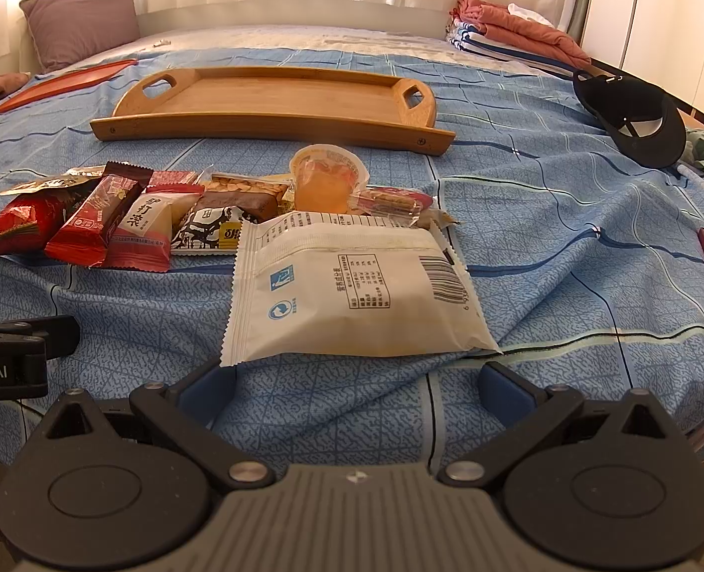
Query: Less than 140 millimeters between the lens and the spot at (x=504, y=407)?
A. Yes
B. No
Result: A.
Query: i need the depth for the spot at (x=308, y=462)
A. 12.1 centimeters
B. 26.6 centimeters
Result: A.
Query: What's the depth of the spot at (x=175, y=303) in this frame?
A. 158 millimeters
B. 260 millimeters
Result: A.
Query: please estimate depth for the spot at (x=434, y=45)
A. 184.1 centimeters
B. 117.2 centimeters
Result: B.
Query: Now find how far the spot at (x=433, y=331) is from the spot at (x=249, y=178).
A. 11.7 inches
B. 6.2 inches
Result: B.
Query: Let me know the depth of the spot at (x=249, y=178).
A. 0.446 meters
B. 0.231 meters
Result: B.
